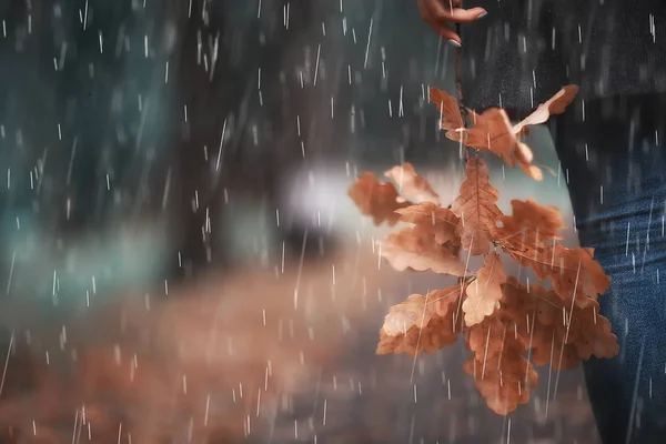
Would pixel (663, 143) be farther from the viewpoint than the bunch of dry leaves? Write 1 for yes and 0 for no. 1
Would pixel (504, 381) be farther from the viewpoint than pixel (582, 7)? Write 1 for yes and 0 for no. 0
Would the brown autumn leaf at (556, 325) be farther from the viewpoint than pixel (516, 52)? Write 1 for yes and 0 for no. 0
